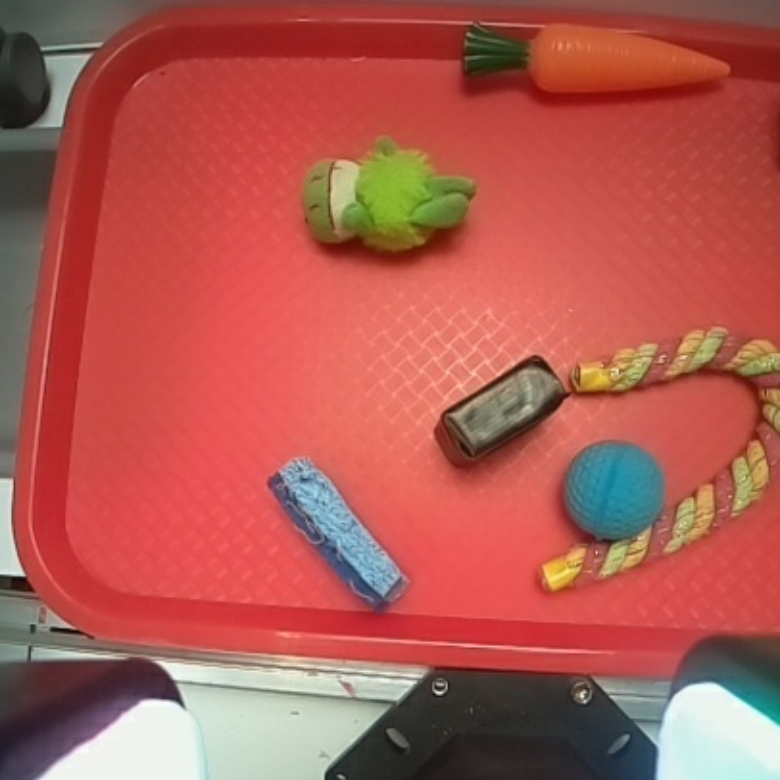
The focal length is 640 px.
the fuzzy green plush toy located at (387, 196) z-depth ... 10 in
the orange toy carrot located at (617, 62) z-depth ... 11 in
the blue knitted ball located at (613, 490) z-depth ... 10 in
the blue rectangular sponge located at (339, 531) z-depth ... 10 in
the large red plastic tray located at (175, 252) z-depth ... 12 in
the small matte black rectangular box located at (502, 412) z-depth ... 10 in
